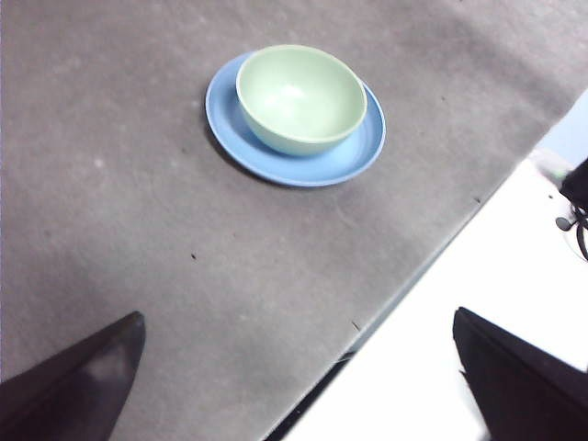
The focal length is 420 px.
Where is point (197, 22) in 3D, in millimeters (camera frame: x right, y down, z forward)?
(-133, -255, 539)

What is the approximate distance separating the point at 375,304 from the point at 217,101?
270 mm

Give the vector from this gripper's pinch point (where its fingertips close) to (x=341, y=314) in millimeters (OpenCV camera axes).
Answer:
(35, 55, 253)

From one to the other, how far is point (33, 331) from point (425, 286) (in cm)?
34.0

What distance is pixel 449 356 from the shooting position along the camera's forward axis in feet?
1.247

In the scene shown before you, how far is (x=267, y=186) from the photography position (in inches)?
16.98

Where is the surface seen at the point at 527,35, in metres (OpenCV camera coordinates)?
(0.372, -0.305, 0.687)

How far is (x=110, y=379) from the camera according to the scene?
0.104 m

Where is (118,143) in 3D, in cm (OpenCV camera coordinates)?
(-18.2, -7.7, 41.9)

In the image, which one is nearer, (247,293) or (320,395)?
(320,395)

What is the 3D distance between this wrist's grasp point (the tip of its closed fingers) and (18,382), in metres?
0.070

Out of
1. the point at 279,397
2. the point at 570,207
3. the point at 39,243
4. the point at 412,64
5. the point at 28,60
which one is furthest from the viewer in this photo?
the point at 412,64

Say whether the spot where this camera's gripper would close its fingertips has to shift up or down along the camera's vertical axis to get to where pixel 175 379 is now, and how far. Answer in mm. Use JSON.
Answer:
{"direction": "down", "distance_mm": 92}

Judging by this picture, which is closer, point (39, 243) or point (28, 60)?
point (39, 243)

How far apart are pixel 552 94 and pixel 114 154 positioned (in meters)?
0.603

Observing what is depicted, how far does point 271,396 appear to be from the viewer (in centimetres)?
33.0

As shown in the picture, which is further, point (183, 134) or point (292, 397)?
point (183, 134)

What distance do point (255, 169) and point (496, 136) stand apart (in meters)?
0.329

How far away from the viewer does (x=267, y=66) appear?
18.09 inches

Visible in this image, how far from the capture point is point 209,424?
1.022 feet

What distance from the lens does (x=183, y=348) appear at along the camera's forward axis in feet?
1.096

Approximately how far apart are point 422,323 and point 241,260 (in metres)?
0.178

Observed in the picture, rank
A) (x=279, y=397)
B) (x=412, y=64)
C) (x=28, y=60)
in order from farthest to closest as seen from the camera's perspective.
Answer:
(x=412, y=64), (x=28, y=60), (x=279, y=397)

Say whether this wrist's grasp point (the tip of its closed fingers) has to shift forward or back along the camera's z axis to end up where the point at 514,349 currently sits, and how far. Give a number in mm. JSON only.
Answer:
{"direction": "back", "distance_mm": 29}

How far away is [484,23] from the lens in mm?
677

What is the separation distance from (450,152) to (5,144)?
0.477 m

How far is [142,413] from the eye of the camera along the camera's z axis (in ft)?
1.004
